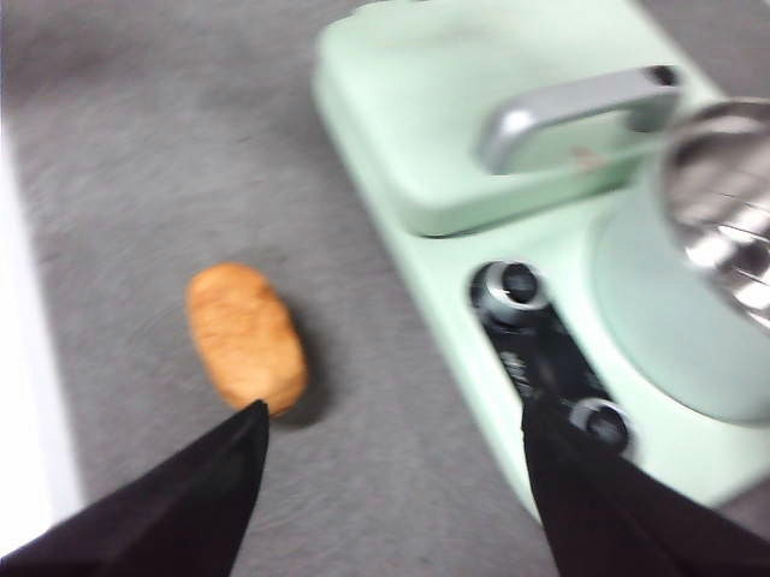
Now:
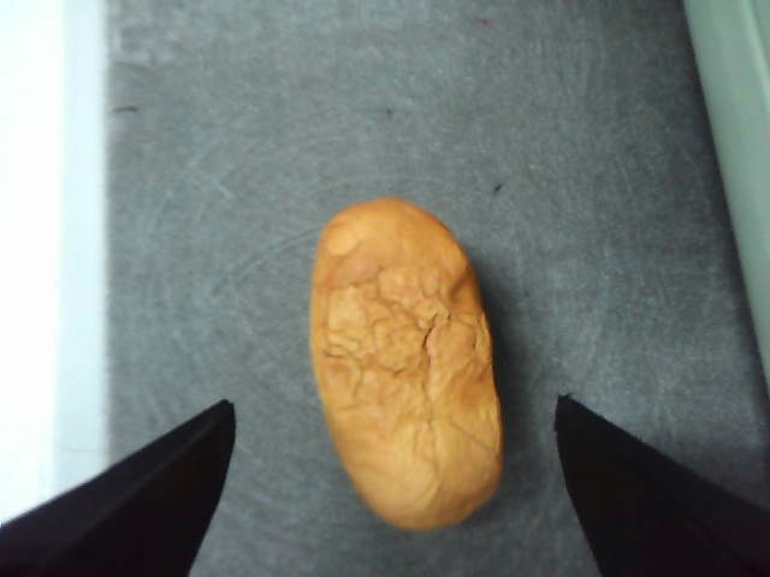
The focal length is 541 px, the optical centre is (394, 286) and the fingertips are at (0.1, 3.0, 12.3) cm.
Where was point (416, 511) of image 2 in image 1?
[266, 390]
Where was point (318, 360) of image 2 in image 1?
[198, 341]
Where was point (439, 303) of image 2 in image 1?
[256, 300]
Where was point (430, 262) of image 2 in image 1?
[248, 283]
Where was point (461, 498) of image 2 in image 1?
[287, 382]
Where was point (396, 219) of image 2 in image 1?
[227, 270]
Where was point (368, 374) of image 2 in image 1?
[227, 339]
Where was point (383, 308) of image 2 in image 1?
[228, 309]
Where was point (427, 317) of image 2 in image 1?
[251, 308]
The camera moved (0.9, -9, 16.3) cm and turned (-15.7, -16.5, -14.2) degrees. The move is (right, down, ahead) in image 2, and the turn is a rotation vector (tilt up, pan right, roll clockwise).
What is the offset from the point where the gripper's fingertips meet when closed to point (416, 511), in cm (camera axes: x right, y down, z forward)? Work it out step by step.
Same point in image 1: (266, 390)
Lens distortion: small
With the camera's turn undone = (266, 390) rotated by (15.7, 16.5, 14.2) degrees = (421, 226)
Parallax in y = 226 - 511 = -285 px
Pixels from centre = 226 - 286 = -60 px
Depth = (focal length * move down - pixels from centre * move ahead) / parallax = (541 * (-9) - (-60) * 16.3) / (-285) = (-4869 - (-978)) / (-285) = -3891 / (-285) = 13.7 cm
Right of the camera = (x - centre x) * depth / focal length = (416 - 394) * 13.7 / 541 = 0.6 cm
Down from the camera = (y - centre y) * depth / focal length = (511 - 286) * 13.7 / 541 = 5.7 cm
From the fingertips = (right, down, depth) - fingertips = (0.6, 5.7, 13.7) - (0.1, 3.0, 12.3) = (0.5, 2.7, 1.4) cm
Between the fingers? no
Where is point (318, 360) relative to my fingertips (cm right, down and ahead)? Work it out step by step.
Same point in image 1: (198, 341)
Lens distortion: small
With the camera's turn undone = (198, 341) rotated by (15.7, 16.5, 14.2) degrees = (370, 164)
Parallax in y = 164 - 360 = -196 px
Pixels from centre = 164 - 286 = -122 px
Depth = (focal length * move down - pixels from centre * move ahead) / parallax = (541 * (-9) - (-122) * 16.3) / (-196) = (-4869 - (-1988.6)) / (-196) = -2880.4 / (-196) = 14.7 cm
Right of the camera = (x - centre x) * depth / focal length = (318 - 394) * 14.7 / 541 = -2.1 cm
Down from the camera = (y - centre y) * depth / focal length = (360 - 286) * 14.7 / 541 = 2.0 cm
From the fingertips = (right, down, depth) - fingertips = (-2.1, 2.0, 14.7) - (0.1, 3.0, 12.3) = (-2.2, -1.0, 2.4) cm
Between the fingers? no
